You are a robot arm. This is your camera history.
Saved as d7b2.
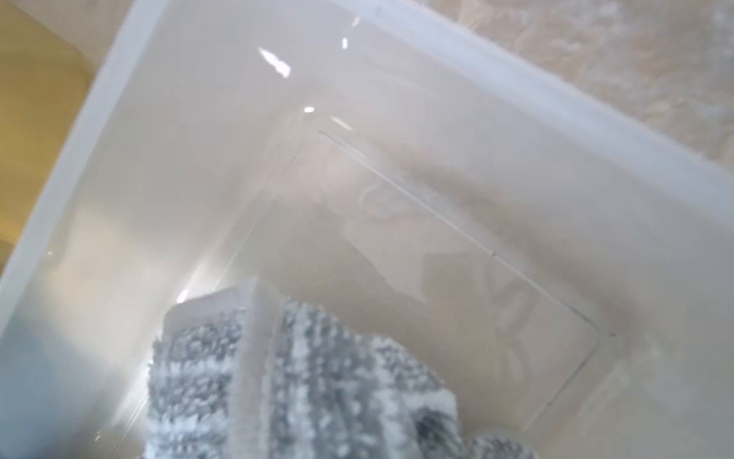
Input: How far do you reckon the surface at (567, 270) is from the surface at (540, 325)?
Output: 0.6 inches
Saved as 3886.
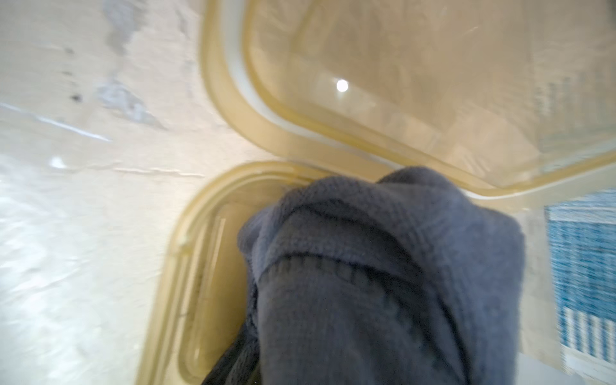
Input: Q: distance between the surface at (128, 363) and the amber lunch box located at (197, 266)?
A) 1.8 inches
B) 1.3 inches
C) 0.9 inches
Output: A
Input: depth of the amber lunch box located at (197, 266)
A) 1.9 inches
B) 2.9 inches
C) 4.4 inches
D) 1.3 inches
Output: C
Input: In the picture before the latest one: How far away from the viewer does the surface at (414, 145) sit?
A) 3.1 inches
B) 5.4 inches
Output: B
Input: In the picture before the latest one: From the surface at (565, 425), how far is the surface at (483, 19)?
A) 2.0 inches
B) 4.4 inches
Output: B
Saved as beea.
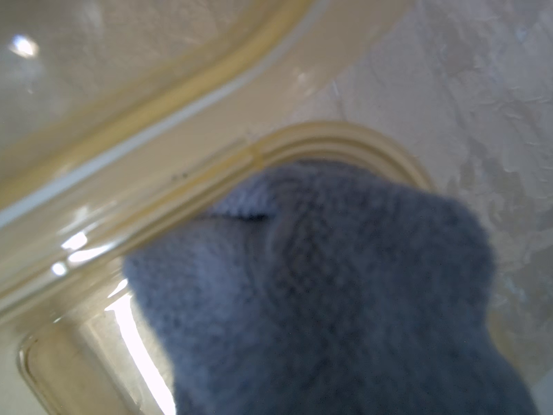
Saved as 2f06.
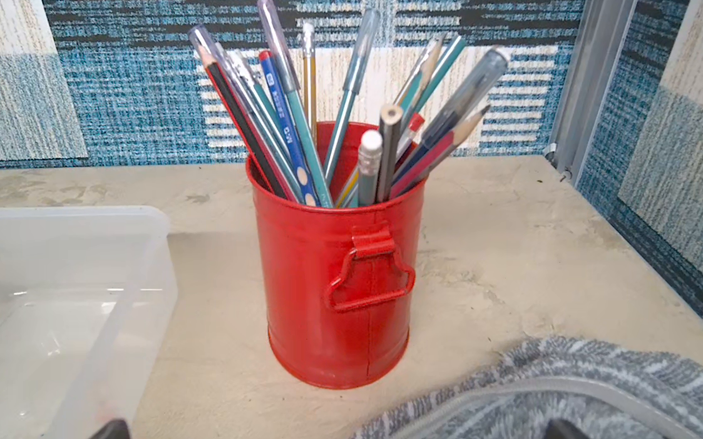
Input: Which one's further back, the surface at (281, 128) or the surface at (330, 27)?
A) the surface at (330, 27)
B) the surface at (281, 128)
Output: A
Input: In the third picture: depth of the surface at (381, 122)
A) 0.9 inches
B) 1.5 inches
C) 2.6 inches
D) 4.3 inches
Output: D
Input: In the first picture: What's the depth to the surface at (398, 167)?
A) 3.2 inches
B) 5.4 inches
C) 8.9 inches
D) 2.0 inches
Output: B
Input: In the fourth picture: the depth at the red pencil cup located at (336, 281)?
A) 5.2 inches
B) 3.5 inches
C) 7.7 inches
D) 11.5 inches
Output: C
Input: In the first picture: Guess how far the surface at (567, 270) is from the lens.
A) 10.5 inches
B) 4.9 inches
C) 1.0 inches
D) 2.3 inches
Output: B
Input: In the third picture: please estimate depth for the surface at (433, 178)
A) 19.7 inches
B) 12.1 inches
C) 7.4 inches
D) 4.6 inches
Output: D
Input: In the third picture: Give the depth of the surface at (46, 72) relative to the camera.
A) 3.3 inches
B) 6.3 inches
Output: A
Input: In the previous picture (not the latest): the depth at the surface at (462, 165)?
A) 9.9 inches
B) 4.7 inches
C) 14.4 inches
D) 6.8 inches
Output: B
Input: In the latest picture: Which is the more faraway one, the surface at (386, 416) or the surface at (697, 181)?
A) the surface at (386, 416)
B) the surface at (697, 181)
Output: B
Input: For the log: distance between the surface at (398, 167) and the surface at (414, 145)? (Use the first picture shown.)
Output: 0.3 inches
